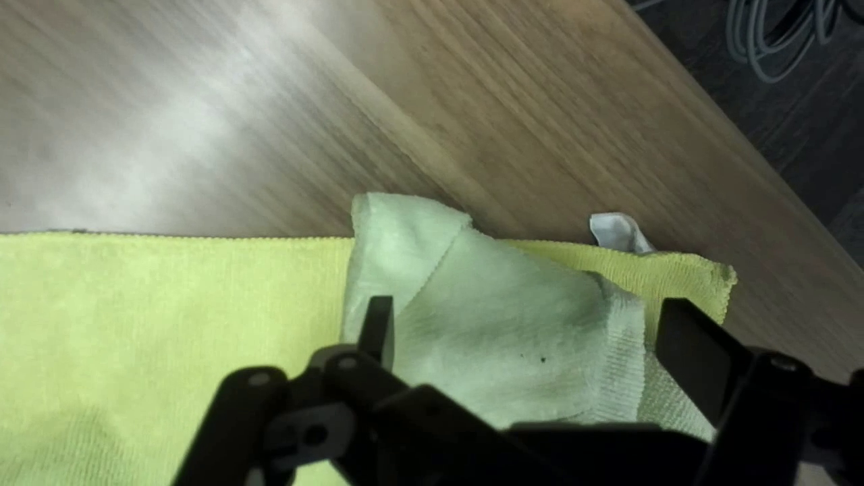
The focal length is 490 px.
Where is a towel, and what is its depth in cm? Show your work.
Position in the image: (499, 331)
Opposite edges: (350, 261), (641, 394)
Apparent span = √((641 - 350)² + (394 - 261)²) = 320 px
True span ≈ 12.4 cm
Depth = focal length × true span / apparent span = 490 × 12.4 / 320 = 19.0 cm
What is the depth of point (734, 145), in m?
0.238
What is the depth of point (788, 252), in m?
0.248
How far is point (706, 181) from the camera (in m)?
0.237
